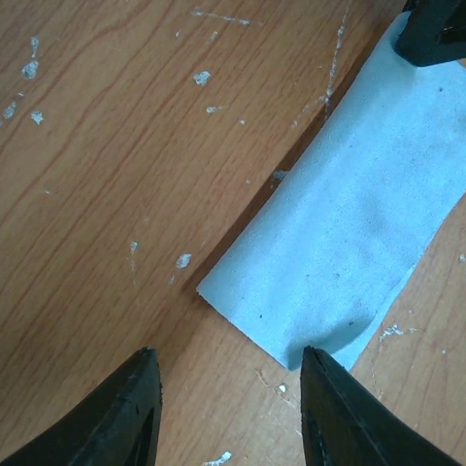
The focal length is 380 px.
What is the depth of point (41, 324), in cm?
12.8
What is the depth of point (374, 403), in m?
0.066
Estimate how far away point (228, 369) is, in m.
0.138
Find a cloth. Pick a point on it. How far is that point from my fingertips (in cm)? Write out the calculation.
Where the fingertips would meet: at (230, 373), depth ~ 9.5 cm
Cloth: at (316, 271), depth ~ 14.3 cm
Forward = object depth - fingertip depth = 14.3 - 9.5 = 4.8 cm
Right of the fingertips ~ 3.3 cm
Down from the fingertips ~ -2.1 cm
Total distance = sqrt(forward**2 + right**2 + down**2) = sqrt(4.8**2 + 3.3**2 + (-2.1)**2) = 6.2 cm
